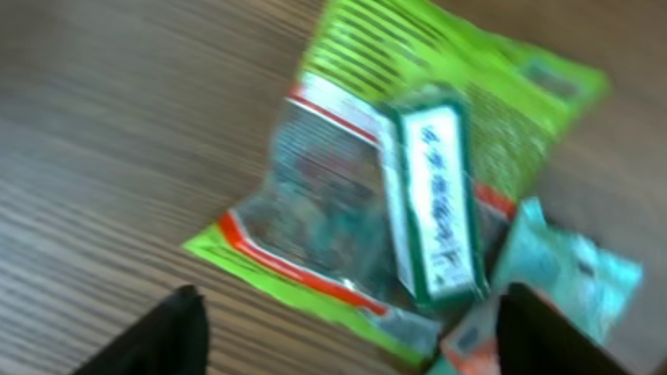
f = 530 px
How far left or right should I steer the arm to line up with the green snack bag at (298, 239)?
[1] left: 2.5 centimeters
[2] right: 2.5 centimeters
[1]
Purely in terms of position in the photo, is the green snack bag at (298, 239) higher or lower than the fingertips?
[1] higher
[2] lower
[1]
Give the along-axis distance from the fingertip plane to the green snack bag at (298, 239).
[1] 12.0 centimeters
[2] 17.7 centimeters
[1]
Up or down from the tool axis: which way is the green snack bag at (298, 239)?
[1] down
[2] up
[1]
